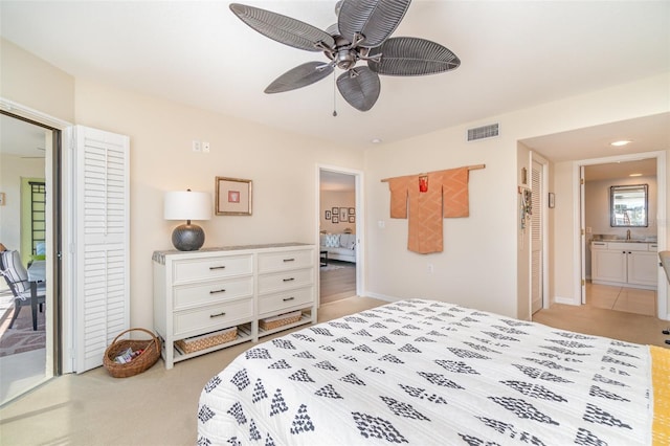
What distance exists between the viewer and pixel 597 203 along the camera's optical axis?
20.0ft

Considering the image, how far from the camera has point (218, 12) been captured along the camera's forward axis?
166 cm

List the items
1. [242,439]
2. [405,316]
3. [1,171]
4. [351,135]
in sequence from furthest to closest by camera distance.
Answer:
1. [351,135]
2. [1,171]
3. [405,316]
4. [242,439]

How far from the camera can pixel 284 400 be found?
3.32 feet

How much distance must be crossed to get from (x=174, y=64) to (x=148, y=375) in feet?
8.11

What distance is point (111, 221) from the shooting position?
2.48 m

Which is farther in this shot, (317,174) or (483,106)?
(317,174)

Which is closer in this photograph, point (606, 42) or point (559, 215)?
point (606, 42)

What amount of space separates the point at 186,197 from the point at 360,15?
6.95ft

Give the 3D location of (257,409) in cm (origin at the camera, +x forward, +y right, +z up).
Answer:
(108, -29, -70)

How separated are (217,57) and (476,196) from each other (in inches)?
123

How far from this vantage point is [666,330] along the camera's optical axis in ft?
10.1

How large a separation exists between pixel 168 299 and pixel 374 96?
2.28m

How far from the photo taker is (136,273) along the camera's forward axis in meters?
2.69

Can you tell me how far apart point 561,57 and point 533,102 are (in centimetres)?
89

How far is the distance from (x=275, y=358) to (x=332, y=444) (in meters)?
0.54

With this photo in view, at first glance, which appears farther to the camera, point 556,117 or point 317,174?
point 317,174

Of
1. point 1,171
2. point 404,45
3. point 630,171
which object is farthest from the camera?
point 630,171

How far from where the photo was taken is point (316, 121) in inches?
137

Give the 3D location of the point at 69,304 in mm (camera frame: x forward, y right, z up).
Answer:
(2320, -2138, -654)

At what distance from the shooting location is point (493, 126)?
336 cm

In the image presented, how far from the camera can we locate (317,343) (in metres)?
1.45

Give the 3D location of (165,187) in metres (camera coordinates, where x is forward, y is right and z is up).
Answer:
(2.86, -1.68, 0.35)
